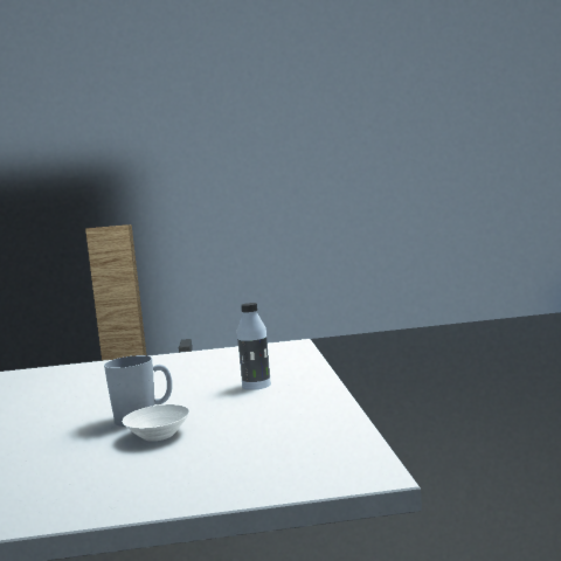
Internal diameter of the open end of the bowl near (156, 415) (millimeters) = 99
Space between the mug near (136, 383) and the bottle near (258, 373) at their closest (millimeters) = 151
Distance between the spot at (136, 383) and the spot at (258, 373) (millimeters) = 241
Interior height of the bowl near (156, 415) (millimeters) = 27
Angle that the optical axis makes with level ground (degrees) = 7
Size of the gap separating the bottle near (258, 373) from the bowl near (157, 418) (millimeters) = 182
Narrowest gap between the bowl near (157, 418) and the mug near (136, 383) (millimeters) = 14
